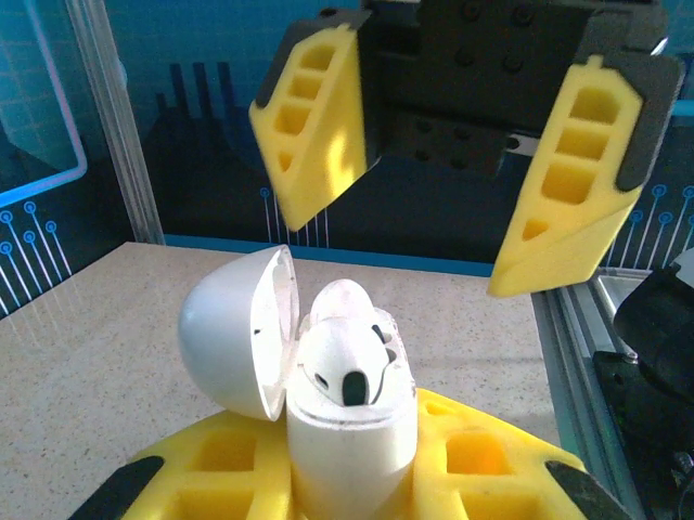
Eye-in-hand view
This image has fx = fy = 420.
* **depth at the white charging case near (349,434) (cm):** 5.6
* **farther one between the spot at pixel (151,29) and the spot at pixel (528,233):** spot at pixel (151,29)
* **distance from camera to the spot at pixel (566,336) (cm):** 51.8
* **the spot at pixel (466,278) depth from viewpoint (cm):** 62.8
* **the white charging case near (349,434) to the spot at pixel (528,233) straight line (cm):** 7.1
* **depth to the spot at pixel (537,416) (cm):** 40.1
* **more remote of the spot at pixel (478,154) and the spot at pixel (253,53):** spot at pixel (253,53)
* **direct distance the spot at pixel (466,278)–the spot at pixel (537,416) (cm):** 25.7
